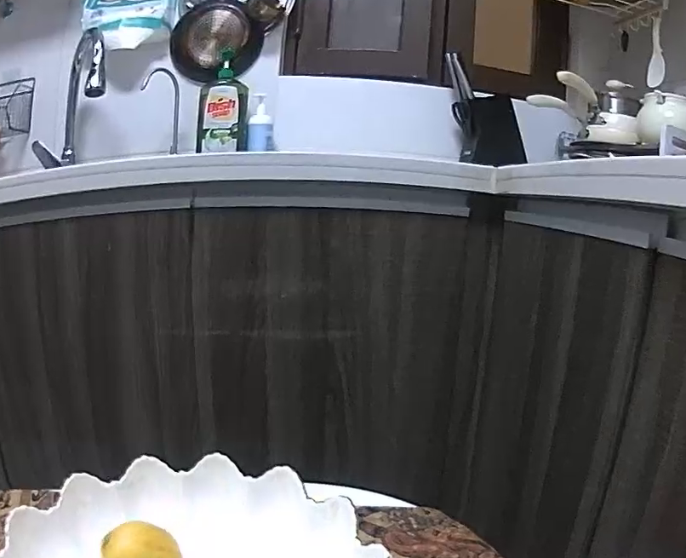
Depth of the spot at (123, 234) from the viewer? 72.7 cm
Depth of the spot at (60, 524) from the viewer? 33.1 cm
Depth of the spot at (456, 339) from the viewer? 78.2 cm
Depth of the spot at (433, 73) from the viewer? 128.8 cm
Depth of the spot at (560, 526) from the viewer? 47.7 cm
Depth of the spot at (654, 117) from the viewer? 93.3 cm
